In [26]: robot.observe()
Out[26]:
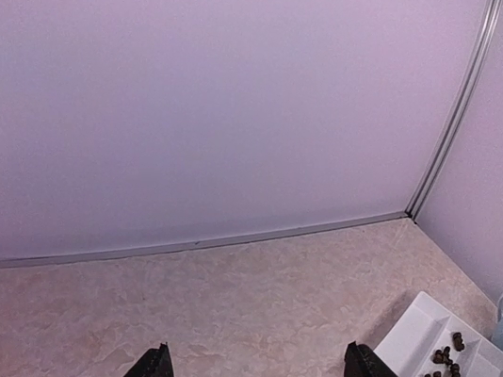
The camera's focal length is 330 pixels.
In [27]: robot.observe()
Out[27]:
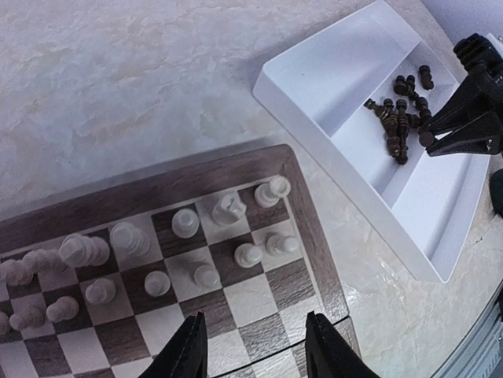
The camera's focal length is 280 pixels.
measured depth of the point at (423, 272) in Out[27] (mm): 227
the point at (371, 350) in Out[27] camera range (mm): 216
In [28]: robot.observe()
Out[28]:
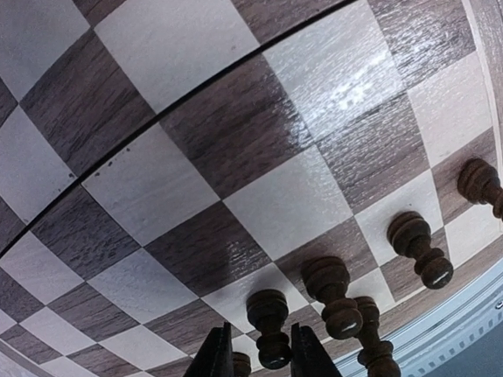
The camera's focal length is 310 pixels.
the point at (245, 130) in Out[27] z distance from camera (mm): 233
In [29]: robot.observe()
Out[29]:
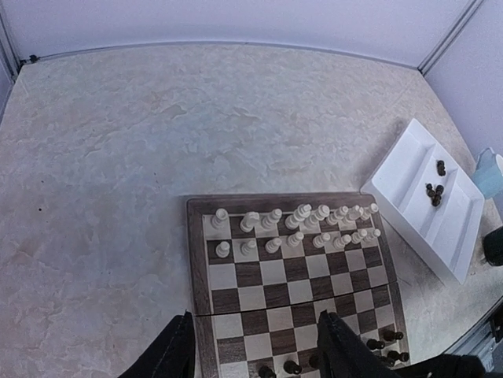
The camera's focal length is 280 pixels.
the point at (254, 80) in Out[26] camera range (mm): 505
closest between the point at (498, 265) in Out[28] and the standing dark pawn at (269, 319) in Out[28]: standing dark pawn at (269, 319) in Out[28]
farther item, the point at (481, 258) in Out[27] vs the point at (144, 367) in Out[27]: point at (481, 258) in Out[27]
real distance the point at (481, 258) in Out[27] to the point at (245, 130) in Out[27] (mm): 361
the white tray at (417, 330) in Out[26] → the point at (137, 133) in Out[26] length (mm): 582
